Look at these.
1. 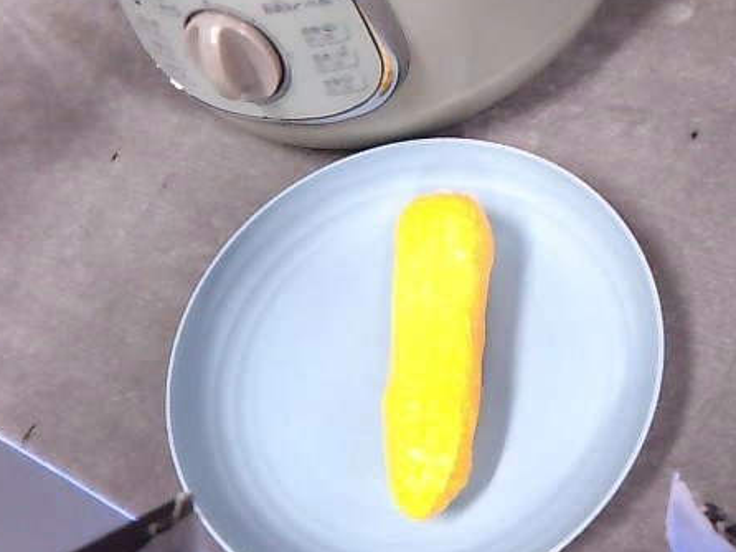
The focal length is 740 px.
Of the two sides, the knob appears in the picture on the left.
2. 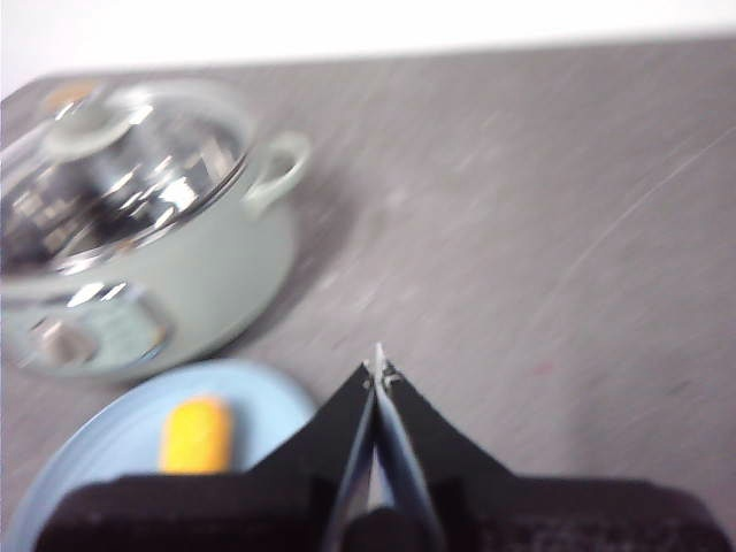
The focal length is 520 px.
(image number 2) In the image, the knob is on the left.
